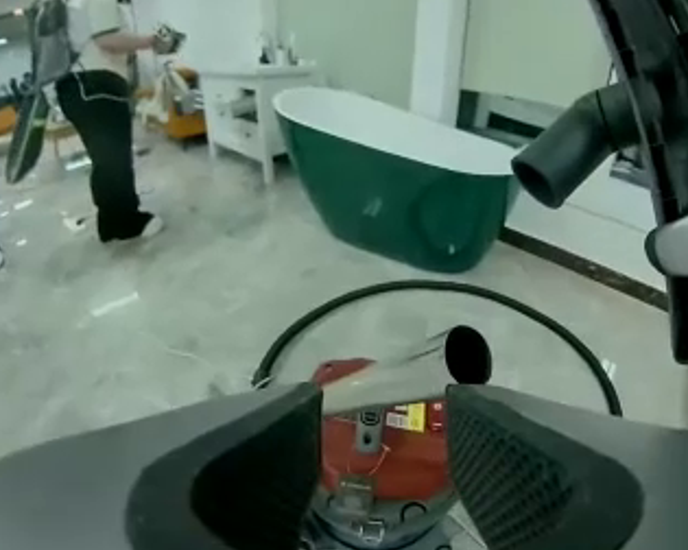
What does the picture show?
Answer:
A gripper holds a shiny tube above a red-topped machine with a dark hose, in a room with a freestanding bathtub, a white cabinet and a person standing at the left.
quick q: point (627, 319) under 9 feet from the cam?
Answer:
yep
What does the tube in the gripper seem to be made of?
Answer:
Shiny metal
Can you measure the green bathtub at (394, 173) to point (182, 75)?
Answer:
10.4 feet
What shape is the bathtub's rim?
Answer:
A long oval with raised ends
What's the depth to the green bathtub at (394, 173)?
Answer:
3.9 feet
